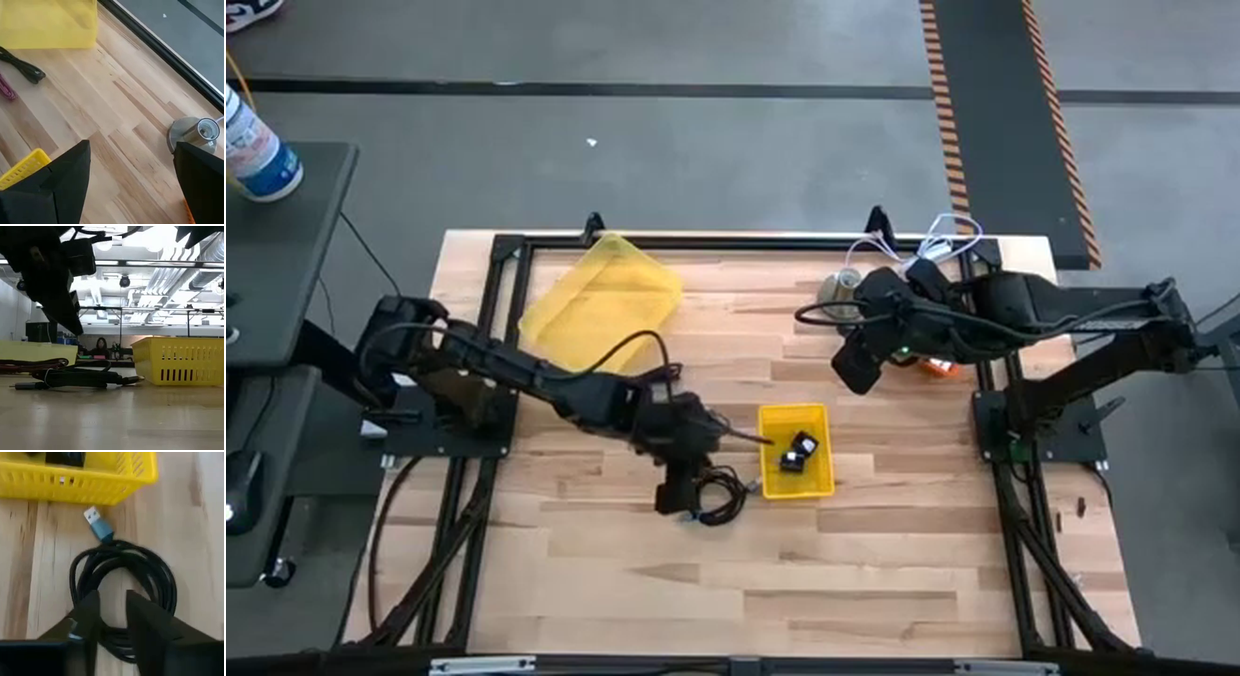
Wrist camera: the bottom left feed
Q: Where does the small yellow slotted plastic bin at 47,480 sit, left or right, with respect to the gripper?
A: Easy: left.
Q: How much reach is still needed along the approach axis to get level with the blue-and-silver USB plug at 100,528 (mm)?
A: 91 mm along the approach axis.
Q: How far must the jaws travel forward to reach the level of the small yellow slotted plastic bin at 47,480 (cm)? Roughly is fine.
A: Looks like 6 cm.
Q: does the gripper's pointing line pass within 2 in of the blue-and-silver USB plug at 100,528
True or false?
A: True.
